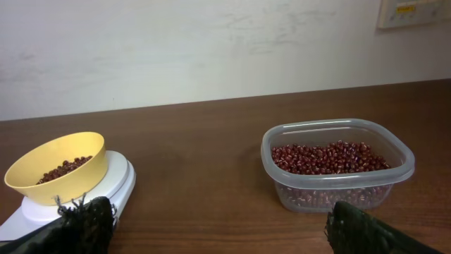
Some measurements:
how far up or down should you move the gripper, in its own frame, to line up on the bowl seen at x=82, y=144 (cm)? The gripper's vertical error to the bowl seen at x=82, y=144, expressed in its own frame, is 10.5 cm down.
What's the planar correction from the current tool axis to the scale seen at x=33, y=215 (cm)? Aligning the claw with the scale seen at x=33, y=215 in the tool frame takes 24.2 cm left and 15.1 cm down.
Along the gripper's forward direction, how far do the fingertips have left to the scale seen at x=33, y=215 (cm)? The approach-axis offset between the TCP and the scale seen at x=33, y=215 is 14.1 cm.
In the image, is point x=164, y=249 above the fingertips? No.
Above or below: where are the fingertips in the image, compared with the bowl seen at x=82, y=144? The fingertips appear below the bowl seen at x=82, y=144 in the image.
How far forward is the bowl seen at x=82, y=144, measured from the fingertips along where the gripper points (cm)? Only counting the approach direction, the bowl seen at x=82, y=144 is forward of the fingertip plane by 24.6 cm.
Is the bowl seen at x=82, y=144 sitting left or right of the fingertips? Compared with the jaws, the bowl seen at x=82, y=144 is off to the left.
